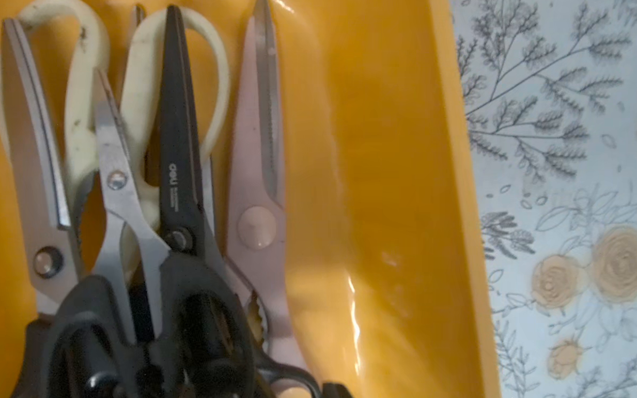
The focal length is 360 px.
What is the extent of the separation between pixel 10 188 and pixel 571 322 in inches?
10.55

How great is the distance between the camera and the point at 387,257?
0.479ft

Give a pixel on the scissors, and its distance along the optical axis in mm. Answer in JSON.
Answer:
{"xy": [176, 187], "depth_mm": 111}

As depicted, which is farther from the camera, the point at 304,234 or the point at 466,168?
the point at 304,234

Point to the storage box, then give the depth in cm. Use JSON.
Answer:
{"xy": [388, 156], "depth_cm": 13.2}

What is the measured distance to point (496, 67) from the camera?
18.6 centimetres

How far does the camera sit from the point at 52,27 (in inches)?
4.70

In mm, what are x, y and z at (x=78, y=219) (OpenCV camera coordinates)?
(-83, 7, 112)

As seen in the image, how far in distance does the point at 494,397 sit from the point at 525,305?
0.100 meters

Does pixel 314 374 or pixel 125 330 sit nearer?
pixel 125 330

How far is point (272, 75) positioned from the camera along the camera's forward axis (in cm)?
14.3

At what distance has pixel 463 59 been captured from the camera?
18.1cm

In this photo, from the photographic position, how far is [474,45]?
0.597 ft

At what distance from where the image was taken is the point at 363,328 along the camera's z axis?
0.543 feet

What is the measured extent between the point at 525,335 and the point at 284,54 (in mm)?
175

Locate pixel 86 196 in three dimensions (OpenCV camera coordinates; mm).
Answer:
(-82, -1, 115)

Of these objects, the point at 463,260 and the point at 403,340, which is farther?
the point at 403,340

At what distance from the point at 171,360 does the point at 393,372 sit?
9.7 cm

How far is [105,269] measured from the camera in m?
0.105
